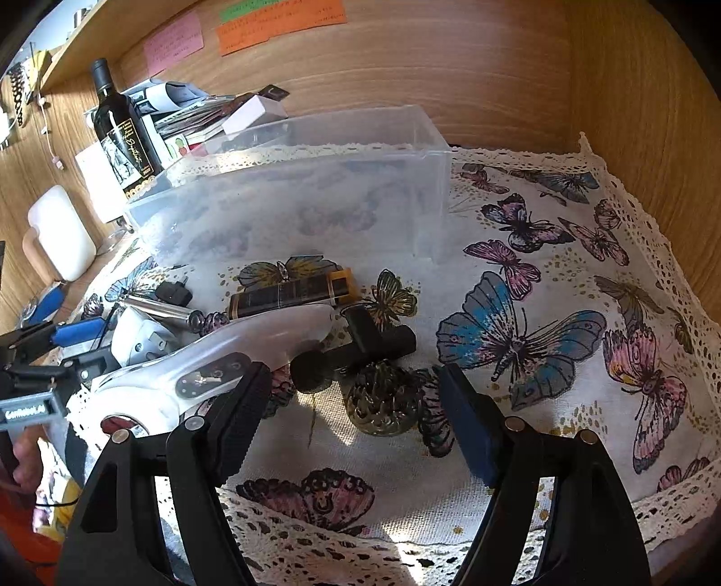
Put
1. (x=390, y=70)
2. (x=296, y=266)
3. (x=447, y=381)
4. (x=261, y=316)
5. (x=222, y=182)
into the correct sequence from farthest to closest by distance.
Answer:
1. (x=390, y=70)
2. (x=296, y=266)
3. (x=222, y=182)
4. (x=261, y=316)
5. (x=447, y=381)

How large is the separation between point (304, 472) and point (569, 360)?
4.90 inches

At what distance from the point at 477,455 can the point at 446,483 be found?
1.19 inches

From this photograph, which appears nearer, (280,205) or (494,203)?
(280,205)

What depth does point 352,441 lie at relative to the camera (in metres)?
0.11

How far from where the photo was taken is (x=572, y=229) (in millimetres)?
179

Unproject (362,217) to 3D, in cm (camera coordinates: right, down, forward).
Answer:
(0.5, -4.9, 16.4)

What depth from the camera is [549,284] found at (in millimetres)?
146

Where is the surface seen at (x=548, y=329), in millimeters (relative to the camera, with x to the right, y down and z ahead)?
(105, 16, 123)

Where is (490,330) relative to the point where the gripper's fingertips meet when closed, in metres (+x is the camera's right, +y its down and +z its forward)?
(0.071, -0.020, 0.005)

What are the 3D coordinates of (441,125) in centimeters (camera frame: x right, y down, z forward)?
(12.5, -24.9, 32.8)

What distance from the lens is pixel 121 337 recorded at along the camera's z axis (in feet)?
0.40

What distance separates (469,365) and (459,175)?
21.6 centimetres

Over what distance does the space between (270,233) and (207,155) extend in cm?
20.6

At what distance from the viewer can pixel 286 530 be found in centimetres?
7.8

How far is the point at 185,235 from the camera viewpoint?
186 millimetres

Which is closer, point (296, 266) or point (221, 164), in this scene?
point (296, 266)

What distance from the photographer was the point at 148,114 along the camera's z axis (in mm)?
254

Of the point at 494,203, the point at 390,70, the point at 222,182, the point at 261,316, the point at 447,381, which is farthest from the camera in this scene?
the point at 390,70

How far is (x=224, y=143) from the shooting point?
274 millimetres

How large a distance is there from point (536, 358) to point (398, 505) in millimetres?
91

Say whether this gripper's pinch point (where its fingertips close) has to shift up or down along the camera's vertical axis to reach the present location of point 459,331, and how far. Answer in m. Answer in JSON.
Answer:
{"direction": "up", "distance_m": 0.020}

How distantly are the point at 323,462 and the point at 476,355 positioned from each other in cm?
8.7

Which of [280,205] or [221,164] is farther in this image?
[221,164]

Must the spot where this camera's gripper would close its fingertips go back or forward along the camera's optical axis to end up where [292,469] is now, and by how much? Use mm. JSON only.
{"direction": "back", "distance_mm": 30}

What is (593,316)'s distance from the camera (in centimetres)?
10.5

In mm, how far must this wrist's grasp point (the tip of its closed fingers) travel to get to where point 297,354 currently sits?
30
